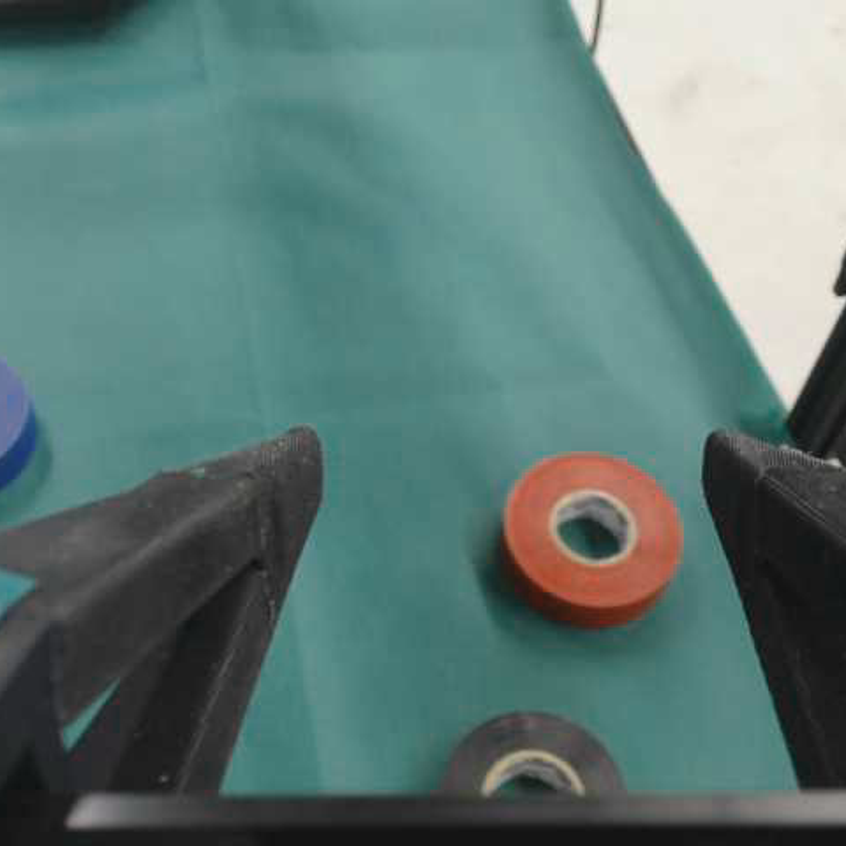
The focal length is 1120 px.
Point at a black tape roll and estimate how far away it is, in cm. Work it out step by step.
Pixel: (540, 748)
Opposite edges: (453, 754), (608, 754)
Size in pixels = 608 - 453 = 155 px
Real size ≈ 5.6 cm
Distance from the camera = focal length · real size / size in pixels = 1120 · 5.6 / 155 = 40.5 cm
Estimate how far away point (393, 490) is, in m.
0.489
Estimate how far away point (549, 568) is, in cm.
45.4
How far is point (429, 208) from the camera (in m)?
0.605
